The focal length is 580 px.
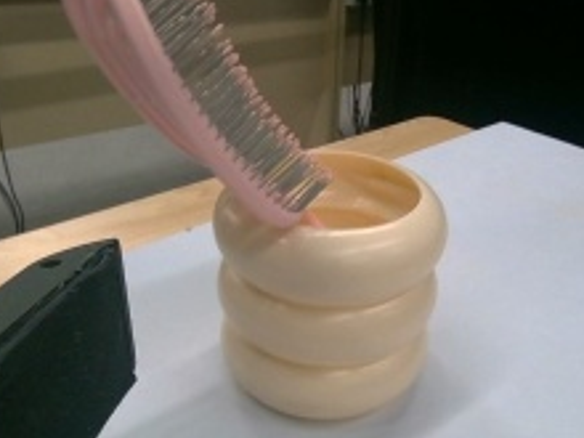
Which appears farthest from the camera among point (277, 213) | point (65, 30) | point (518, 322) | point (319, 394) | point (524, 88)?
point (65, 30)

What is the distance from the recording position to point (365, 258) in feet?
0.722

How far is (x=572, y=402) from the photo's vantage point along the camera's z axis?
27.0cm

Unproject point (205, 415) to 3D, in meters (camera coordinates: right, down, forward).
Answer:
(-0.040, 0.092, 0.270)

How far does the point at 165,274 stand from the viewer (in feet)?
1.216

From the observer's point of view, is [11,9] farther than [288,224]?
Yes

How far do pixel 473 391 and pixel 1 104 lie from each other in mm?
1415

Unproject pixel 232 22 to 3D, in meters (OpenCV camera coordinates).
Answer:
(-0.160, -0.545, 1.661)

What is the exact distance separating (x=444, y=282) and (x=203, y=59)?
241 mm

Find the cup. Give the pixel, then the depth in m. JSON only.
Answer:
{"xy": [327, 290], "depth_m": 0.222}

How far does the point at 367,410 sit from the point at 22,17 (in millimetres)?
1391

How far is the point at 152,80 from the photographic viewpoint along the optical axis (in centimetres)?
16.8

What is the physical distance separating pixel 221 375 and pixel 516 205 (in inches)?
11.29

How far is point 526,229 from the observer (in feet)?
1.382

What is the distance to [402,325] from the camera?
0.247m

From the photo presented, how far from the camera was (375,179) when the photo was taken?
0.921 feet

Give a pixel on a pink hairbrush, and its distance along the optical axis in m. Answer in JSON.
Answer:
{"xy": [176, 57], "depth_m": 0.169}

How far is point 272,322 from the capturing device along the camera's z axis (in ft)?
0.788

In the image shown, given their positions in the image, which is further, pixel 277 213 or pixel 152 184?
pixel 152 184
